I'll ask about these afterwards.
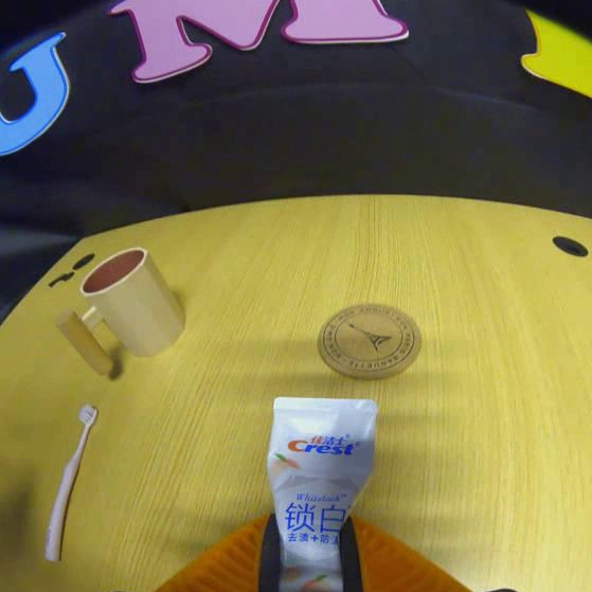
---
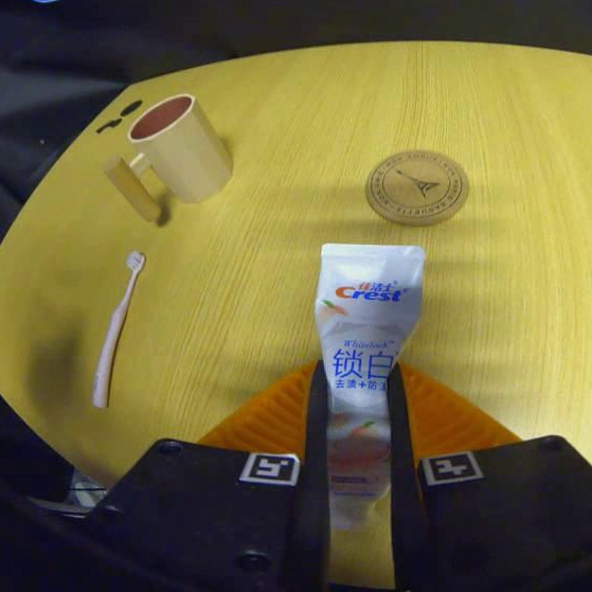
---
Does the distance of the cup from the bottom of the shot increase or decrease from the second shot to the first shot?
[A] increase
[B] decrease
[B]

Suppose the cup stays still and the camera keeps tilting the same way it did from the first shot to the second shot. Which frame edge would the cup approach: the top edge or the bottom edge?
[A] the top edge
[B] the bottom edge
[A]

